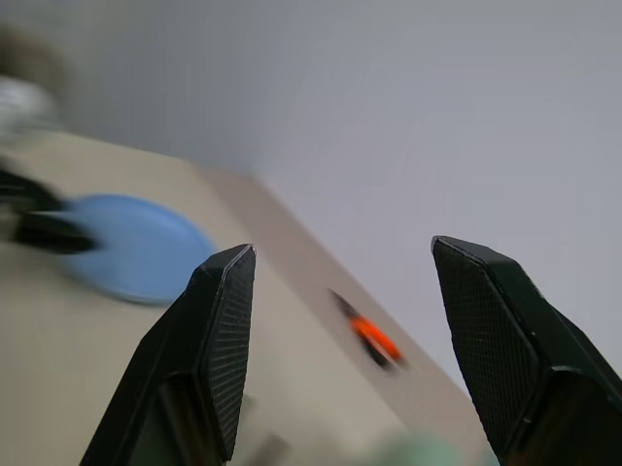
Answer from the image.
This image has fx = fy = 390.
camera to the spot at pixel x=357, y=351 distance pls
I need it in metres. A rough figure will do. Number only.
0.56
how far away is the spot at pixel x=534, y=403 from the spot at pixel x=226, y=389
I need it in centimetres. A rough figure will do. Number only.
5
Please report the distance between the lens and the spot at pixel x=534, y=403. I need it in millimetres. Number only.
61
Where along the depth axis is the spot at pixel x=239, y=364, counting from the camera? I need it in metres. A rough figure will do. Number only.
0.08
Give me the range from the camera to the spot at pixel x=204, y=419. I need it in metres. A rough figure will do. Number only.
0.06
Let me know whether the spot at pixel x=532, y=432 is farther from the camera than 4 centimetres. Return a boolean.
true
